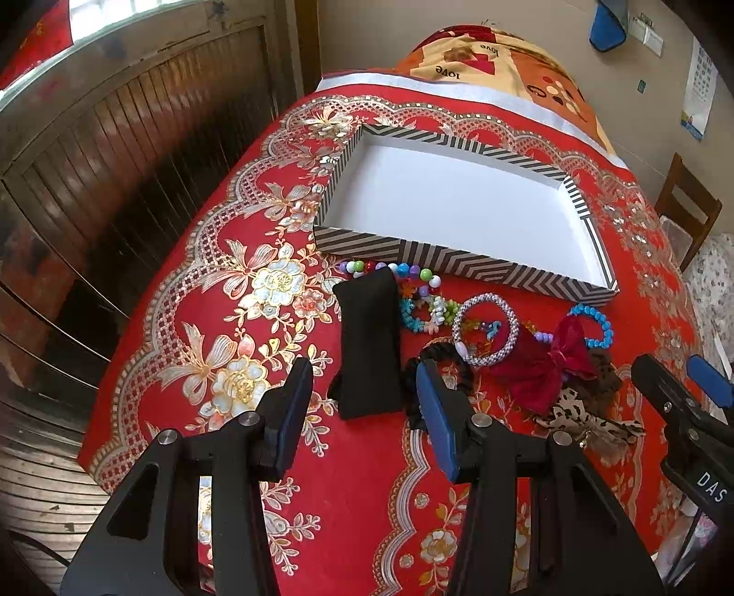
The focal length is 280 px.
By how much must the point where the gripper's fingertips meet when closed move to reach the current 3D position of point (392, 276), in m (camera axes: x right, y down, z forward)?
(0.022, -0.053, 0.076)

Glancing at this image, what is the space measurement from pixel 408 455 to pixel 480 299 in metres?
0.135

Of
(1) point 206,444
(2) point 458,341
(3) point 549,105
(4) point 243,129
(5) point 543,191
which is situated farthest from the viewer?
(4) point 243,129

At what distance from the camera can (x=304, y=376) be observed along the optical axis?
0.346 ft

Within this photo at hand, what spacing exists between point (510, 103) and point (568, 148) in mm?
142

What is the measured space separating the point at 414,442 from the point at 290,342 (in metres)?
0.125

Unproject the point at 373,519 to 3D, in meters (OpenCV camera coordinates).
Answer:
(0.007, 0.155, 0.157)

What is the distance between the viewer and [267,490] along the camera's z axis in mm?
165

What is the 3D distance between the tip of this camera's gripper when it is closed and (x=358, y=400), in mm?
62

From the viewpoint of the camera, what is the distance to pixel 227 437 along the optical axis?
0.067m

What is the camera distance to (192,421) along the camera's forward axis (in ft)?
0.617

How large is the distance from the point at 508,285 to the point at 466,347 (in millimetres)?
90

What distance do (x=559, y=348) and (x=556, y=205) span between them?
25.2 cm

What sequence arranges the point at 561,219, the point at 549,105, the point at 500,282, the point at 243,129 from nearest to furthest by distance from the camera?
1. the point at 500,282
2. the point at 561,219
3. the point at 549,105
4. the point at 243,129

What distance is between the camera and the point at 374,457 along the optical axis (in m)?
0.181

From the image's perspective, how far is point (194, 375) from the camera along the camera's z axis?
20.8 centimetres

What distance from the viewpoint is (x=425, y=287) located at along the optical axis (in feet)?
0.746

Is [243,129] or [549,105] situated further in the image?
[243,129]

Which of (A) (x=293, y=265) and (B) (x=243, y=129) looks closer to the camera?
(A) (x=293, y=265)

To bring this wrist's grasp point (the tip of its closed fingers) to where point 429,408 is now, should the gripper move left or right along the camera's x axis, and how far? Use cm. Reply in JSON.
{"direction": "right", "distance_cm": 2.5}

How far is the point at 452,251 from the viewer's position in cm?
22.7

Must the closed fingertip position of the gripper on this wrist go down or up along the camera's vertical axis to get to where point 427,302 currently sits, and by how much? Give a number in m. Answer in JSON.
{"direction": "up", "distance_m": 0.033}

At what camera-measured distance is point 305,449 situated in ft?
0.603

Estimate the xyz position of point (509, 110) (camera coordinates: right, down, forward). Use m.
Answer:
(0.277, -0.359, 0.392)

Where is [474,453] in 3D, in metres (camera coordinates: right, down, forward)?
(0.032, 0.044, 0.068)

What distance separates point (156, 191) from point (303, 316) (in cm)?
35.1
